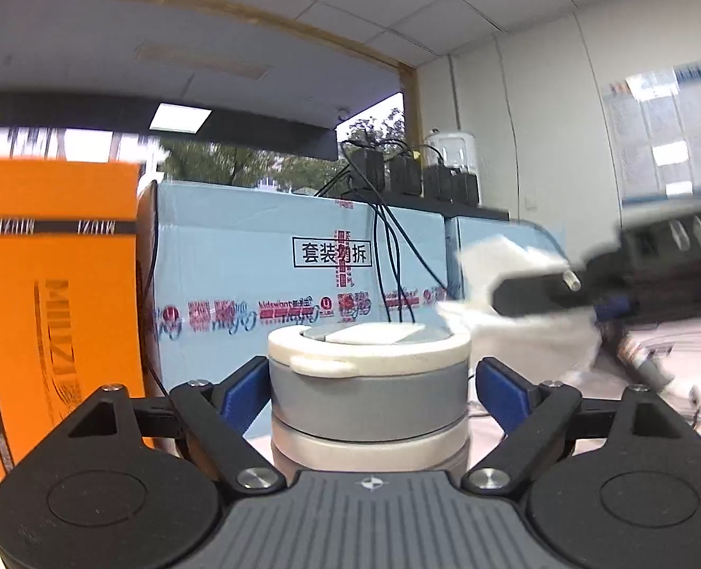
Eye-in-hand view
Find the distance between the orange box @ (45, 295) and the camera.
27.0cm
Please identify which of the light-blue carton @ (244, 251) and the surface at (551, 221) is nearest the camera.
The light-blue carton @ (244, 251)
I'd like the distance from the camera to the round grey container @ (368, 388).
11.2cm
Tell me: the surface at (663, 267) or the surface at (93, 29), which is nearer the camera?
The surface at (663, 267)
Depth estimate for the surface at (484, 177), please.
270.3cm
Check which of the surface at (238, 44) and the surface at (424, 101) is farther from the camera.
The surface at (424, 101)
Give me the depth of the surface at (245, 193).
43.5cm
